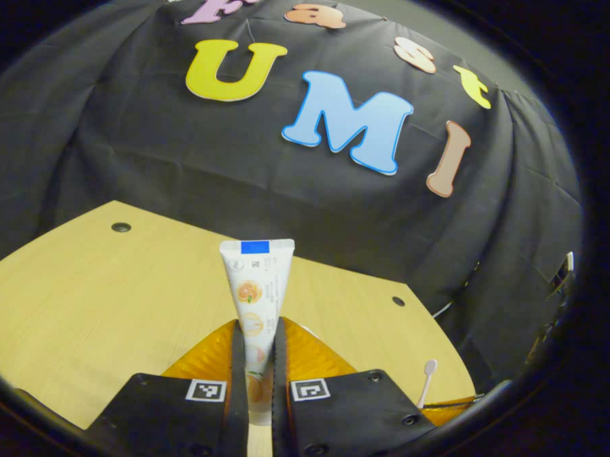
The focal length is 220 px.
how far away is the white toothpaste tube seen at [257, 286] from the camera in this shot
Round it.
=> 10 cm
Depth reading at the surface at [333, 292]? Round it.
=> 56 cm
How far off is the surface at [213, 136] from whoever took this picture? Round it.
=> 55 cm
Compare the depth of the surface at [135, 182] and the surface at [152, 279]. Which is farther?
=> The surface at [135, 182]
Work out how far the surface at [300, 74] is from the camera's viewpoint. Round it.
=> 49 cm
